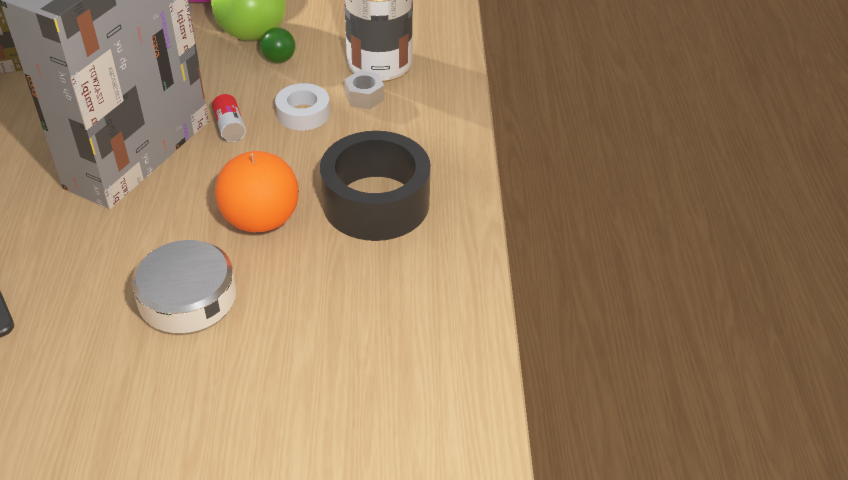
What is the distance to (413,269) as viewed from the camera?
876 millimetres

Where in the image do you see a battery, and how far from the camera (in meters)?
(228, 118), 0.982 meters

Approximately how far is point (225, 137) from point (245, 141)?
0.021 m

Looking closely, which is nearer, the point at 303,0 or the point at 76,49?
the point at 76,49

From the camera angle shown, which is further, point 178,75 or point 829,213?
point 829,213

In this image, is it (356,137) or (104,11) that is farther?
(356,137)

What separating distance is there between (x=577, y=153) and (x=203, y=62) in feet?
3.578

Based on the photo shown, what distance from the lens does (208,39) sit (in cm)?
112.6

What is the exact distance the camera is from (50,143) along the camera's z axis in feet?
2.942

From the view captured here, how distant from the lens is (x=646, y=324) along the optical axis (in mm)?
1697

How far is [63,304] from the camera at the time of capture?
838 millimetres

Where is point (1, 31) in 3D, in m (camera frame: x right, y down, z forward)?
(-0.456, -0.225, 1.036)

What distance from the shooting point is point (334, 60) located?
3.614ft

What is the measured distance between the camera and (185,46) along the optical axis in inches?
36.86

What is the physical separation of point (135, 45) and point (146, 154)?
118mm

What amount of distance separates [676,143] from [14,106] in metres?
1.415

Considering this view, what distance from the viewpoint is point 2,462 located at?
2.387 feet

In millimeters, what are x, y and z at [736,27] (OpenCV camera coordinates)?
(772, -525, 2369)
